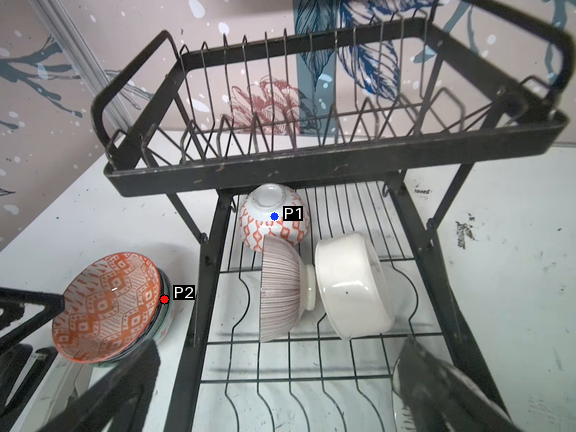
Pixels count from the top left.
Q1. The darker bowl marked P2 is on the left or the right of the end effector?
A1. Left.

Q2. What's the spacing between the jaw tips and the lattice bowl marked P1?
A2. Distance is 9.9 inches.

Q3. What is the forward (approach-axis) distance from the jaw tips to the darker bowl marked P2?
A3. Still 6.1 inches.

